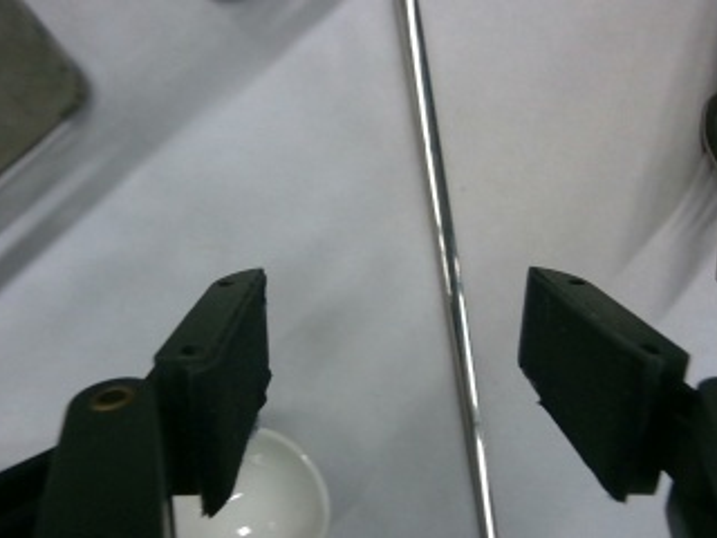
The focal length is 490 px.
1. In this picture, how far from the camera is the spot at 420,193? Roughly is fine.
6 inches
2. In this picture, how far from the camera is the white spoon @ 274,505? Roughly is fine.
6 inches
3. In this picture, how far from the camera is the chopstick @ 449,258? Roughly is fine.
6 inches
